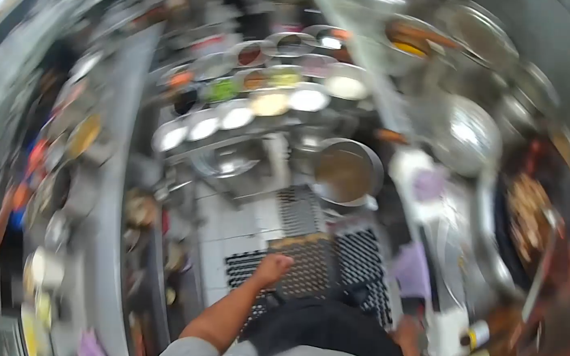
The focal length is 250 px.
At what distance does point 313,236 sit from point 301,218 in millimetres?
124

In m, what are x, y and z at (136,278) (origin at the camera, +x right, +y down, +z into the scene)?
(-0.631, 0.420, 0.858)

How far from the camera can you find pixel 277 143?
1.144 metres

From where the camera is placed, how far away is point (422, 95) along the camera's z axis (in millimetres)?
760

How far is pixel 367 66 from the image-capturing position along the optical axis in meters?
0.783

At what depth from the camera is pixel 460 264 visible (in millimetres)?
520

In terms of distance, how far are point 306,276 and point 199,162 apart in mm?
824

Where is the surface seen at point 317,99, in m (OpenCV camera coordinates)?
(0.107, -0.255, 0.779)

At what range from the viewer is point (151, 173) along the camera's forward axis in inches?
39.46

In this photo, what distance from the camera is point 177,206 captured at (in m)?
1.250

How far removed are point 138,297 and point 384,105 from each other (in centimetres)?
124.3

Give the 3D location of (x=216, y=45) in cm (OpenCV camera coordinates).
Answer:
(-58.6, -114.9, 186.6)

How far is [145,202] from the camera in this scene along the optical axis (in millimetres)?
887

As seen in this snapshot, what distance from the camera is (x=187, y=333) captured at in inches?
14.78

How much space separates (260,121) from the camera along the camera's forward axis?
31.73 inches
